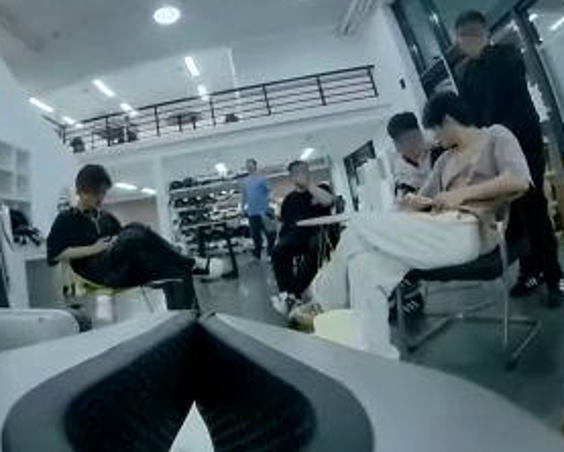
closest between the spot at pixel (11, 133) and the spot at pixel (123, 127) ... The spot at pixel (11, 133)
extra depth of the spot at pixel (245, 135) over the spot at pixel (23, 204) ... 3.41 m
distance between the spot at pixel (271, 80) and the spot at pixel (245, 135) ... 1.40 m
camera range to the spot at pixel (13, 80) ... 2.54 m
